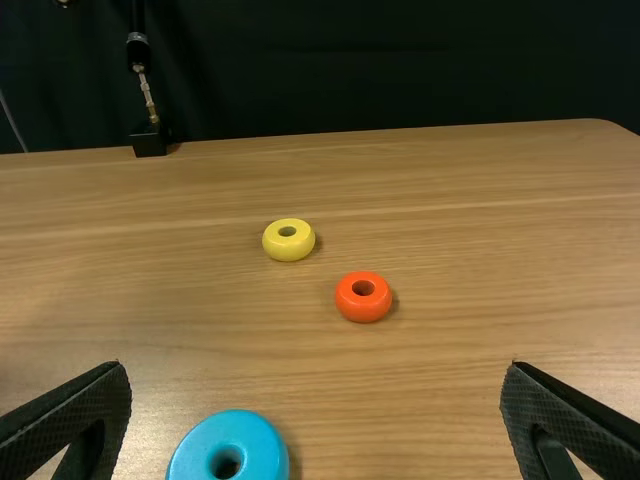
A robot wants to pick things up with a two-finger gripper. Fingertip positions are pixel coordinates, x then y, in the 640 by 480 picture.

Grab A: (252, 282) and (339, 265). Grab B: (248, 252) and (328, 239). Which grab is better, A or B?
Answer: B

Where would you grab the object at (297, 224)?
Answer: [[251, 250], [326, 242]]

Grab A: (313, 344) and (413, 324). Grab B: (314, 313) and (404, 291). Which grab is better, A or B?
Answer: B

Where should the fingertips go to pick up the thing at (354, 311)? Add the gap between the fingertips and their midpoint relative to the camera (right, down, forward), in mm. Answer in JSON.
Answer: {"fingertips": [[322, 301], [404, 305]], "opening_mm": 64, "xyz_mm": [38, 48, 302]}

